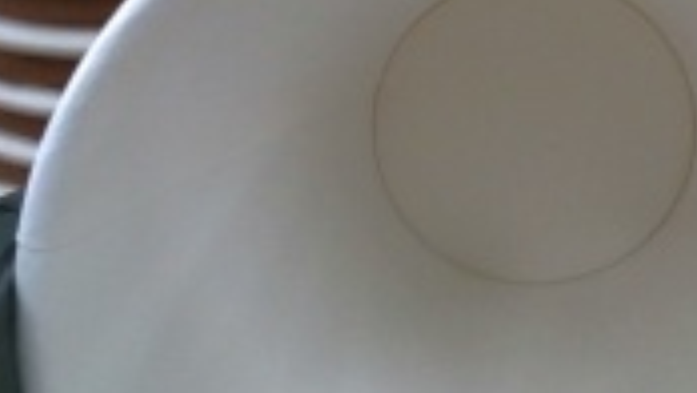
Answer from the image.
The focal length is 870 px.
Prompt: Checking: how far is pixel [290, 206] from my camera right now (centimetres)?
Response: 9.0cm.

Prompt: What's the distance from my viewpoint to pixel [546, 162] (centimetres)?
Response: 9.5cm.

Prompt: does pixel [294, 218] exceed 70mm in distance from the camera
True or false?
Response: True.

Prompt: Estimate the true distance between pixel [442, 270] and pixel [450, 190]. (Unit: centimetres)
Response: 1.0cm.

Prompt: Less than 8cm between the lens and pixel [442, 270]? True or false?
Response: False.

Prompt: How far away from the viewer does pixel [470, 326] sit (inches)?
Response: 3.9in.

